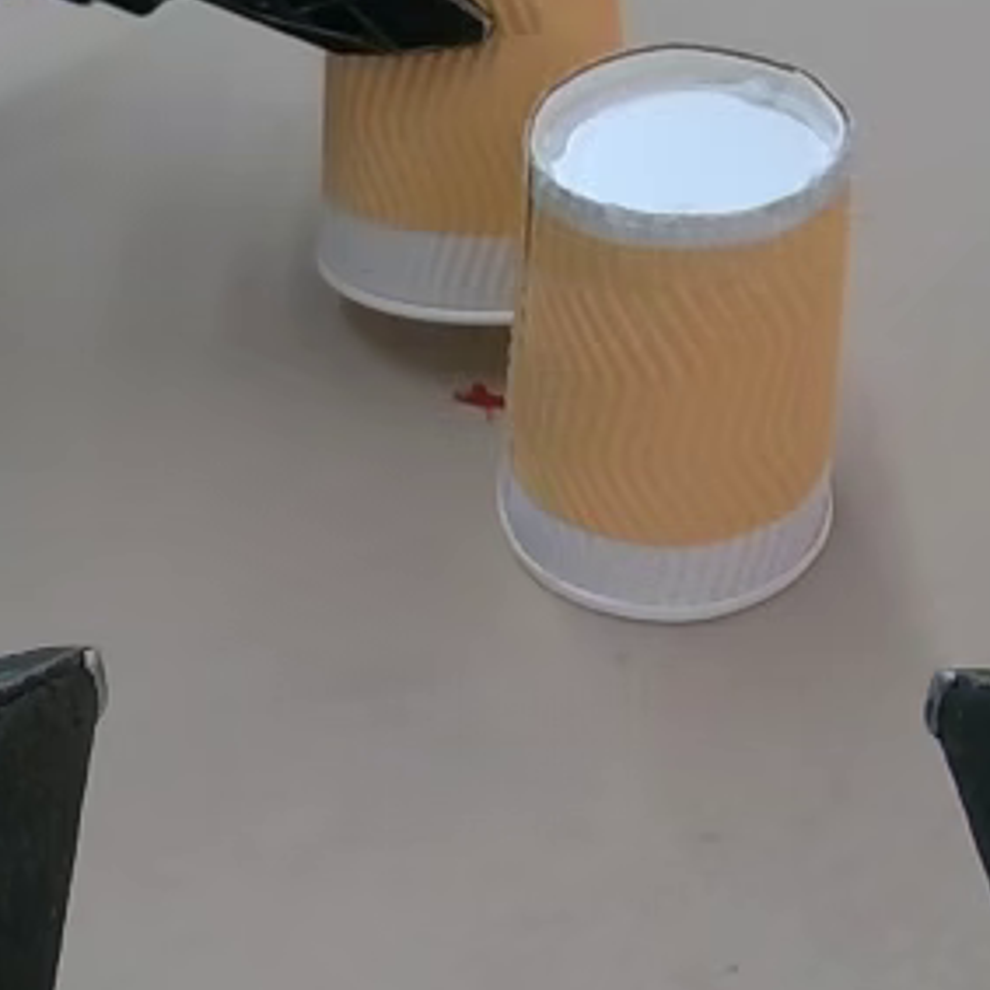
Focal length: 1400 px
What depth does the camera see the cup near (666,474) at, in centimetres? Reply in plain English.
In this image, the depth of the cup near (666,474) is roughly 24.2 centimetres.
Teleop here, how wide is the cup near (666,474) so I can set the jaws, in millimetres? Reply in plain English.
Measured across, the cup near (666,474) comes to 56 millimetres.
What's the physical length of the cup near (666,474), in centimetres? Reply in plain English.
The real-world length of the cup near (666,474) comes to approximately 10.2 centimetres.
